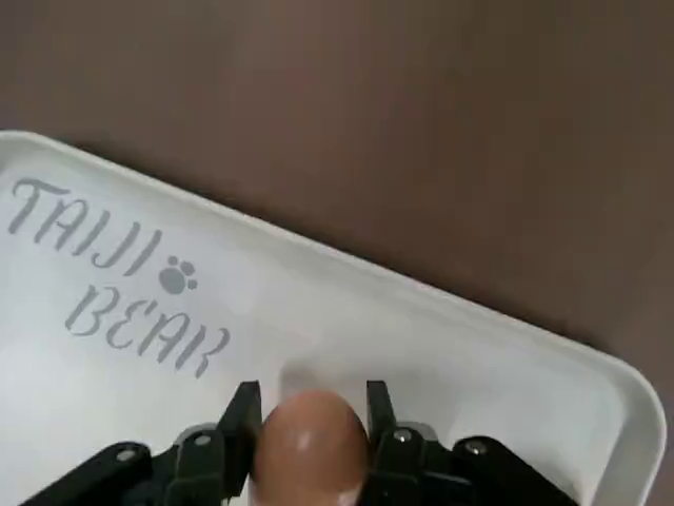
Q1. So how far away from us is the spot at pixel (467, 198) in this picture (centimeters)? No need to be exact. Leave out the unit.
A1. 18

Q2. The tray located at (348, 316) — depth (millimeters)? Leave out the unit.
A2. 172

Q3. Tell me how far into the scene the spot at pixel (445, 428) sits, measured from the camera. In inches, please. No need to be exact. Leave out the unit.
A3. 7

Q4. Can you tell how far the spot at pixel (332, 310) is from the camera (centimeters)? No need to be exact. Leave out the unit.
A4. 17

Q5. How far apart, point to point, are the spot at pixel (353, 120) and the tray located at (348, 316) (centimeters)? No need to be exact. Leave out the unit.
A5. 8

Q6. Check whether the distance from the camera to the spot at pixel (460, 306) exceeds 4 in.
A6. yes

